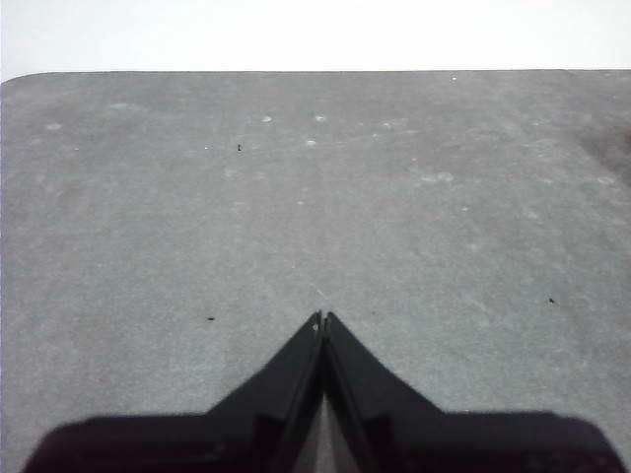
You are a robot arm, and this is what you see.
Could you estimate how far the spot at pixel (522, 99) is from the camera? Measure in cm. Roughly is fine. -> Roughly 61 cm from the viewpoint.
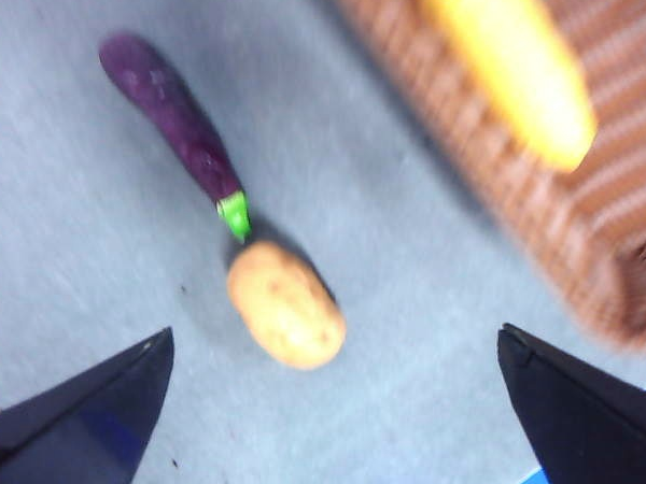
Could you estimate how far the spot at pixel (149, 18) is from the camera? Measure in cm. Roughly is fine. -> Roughly 39 cm from the viewpoint.
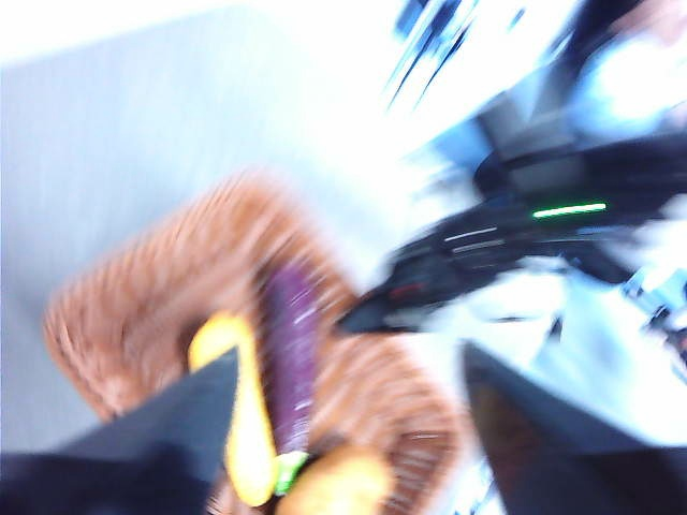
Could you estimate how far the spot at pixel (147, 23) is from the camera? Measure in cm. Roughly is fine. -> Roughly 72 cm from the viewpoint.
